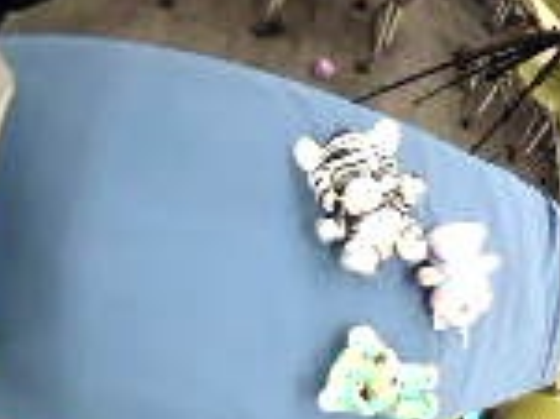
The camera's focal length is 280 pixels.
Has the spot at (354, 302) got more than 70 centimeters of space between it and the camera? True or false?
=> false
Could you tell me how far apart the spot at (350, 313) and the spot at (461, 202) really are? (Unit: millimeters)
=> 280
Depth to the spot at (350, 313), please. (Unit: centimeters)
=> 30.7
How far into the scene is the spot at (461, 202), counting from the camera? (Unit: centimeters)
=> 40.9
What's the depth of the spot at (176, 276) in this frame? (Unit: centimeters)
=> 26.0
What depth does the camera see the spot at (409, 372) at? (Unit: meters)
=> 0.265
